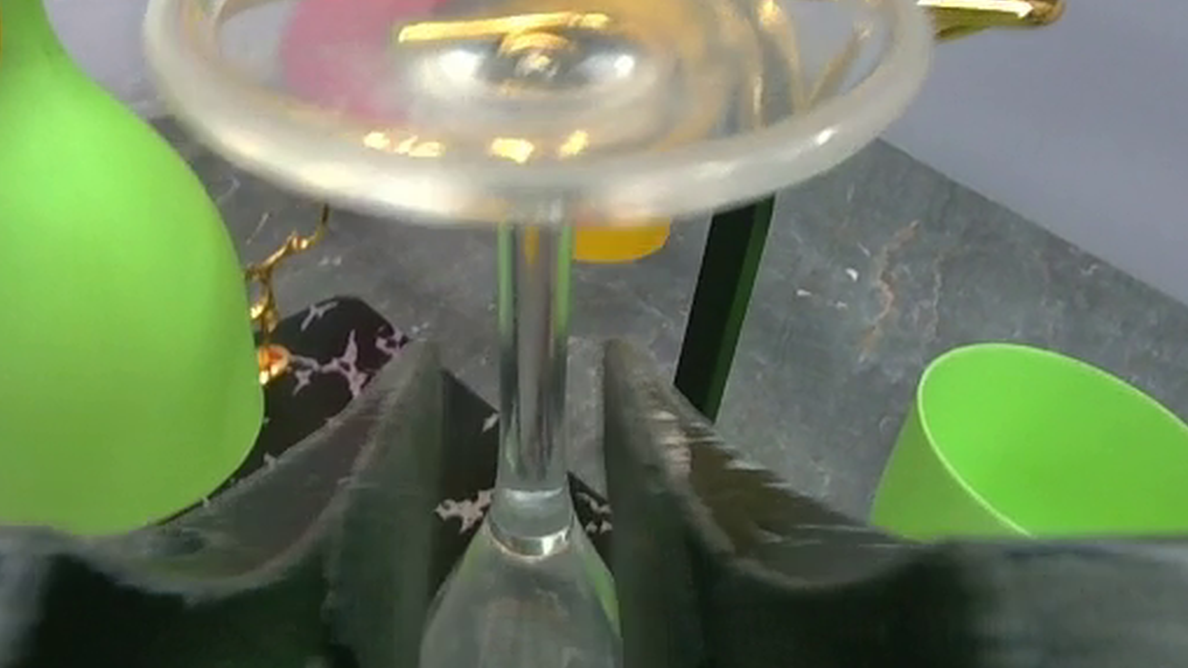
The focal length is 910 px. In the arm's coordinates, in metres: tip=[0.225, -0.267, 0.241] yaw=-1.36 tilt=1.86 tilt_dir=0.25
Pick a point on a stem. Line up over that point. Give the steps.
Stem: at (24, 33)
Going straight down, the gripper lands: below the image
Error right in the image ≈ -0.108 m
Error up in the image ≈ 0.071 m
Image right, in the arm's axes = (cos(yaw), sin(yaw)) = (cos(-1.36), sin(-1.36)) = (0.209, -0.978)
Image up, in the arm's axes = (-sin(yaw), cos(yaw)) = (0.978, 0.209)
Move = error right × image right + error up × image up = -0.108 × (0.209, -0.978) + 0.071 × (0.978, 0.209) = (0.047, 0.120) m
New position = tip + move = (0.225, -0.267) + (0.047, 0.120) = (0.272, -0.147) m
Distance to move = √(0.047² + 0.120²) = 0.129 m
Lined up to begin with (within 0.02 m)? 0.129 ≥ 0.02, so no
